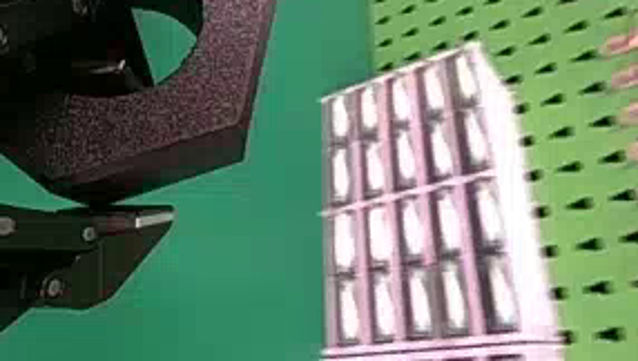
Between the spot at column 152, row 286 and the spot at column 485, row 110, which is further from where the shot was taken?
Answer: spot at column 485, row 110
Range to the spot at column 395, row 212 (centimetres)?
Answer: 53.8
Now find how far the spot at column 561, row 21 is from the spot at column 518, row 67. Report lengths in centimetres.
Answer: 8.7
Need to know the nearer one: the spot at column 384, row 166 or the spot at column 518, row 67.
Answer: spot at column 384, row 166
